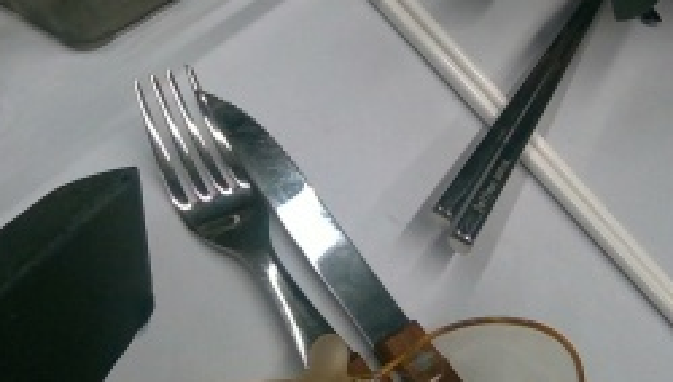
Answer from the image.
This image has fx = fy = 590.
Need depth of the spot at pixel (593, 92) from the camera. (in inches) approx. 9.5 in
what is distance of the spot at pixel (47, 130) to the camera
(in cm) approx. 19.1 cm
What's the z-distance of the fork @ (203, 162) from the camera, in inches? approx. 7.3 in
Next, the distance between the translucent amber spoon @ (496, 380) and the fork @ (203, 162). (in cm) approx. 10.6 cm
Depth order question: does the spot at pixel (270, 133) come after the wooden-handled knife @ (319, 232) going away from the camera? yep
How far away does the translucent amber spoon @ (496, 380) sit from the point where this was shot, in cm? approx. 15.4 cm
